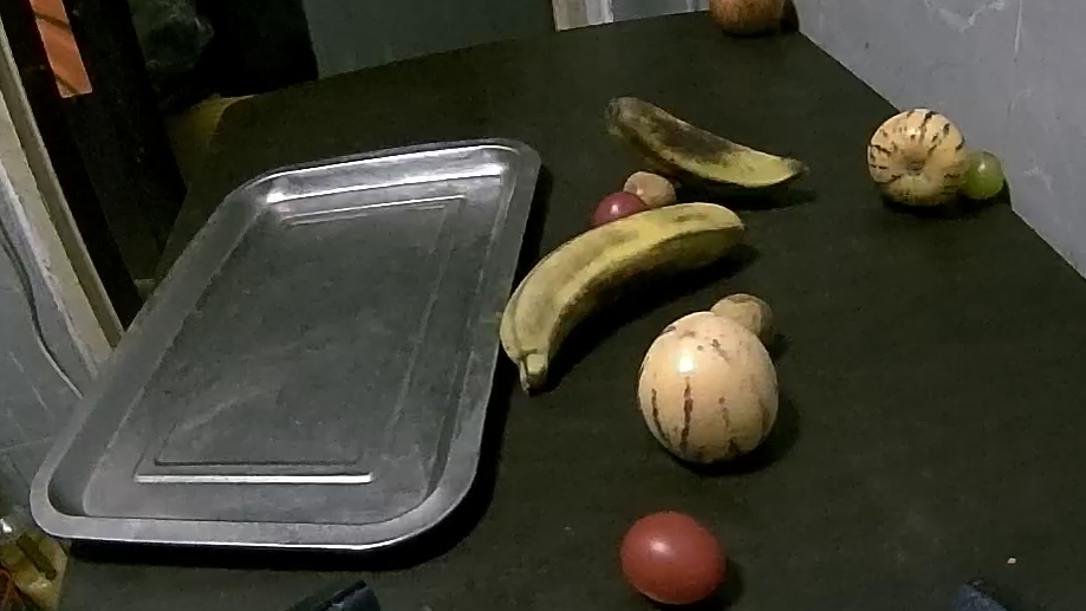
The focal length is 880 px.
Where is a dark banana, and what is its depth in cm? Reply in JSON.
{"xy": [701, 148], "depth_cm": 42.0}
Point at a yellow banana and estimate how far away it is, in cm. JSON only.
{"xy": [616, 278], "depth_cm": 36.1}
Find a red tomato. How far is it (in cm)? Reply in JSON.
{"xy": [671, 559], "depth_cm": 25.2}
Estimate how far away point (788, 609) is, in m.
0.264
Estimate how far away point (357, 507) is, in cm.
30.4
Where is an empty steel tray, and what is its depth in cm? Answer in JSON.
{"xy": [279, 494], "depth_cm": 31.1}
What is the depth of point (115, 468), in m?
0.324
